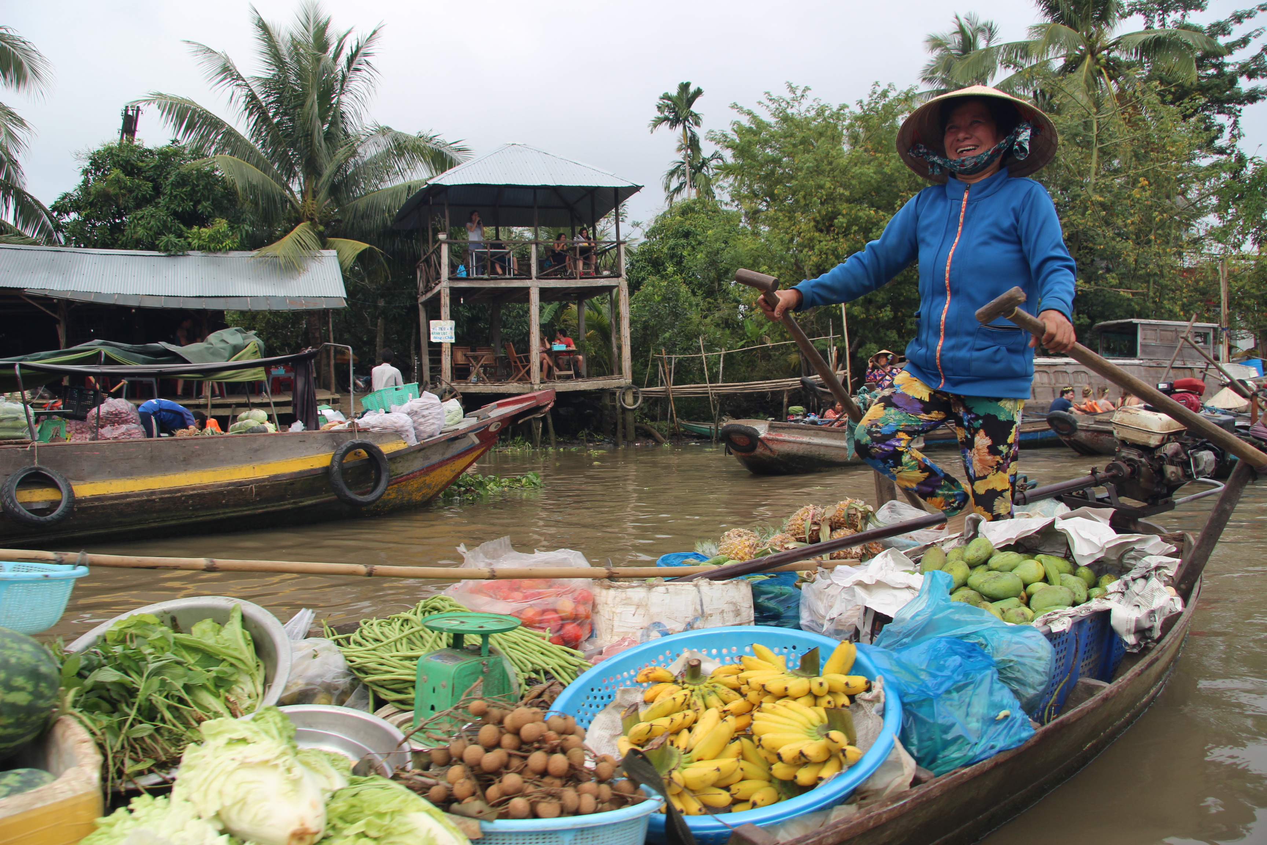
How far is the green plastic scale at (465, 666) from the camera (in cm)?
200.0
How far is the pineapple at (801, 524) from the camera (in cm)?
400.8
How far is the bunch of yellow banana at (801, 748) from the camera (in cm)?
164.8
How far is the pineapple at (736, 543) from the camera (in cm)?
371.5
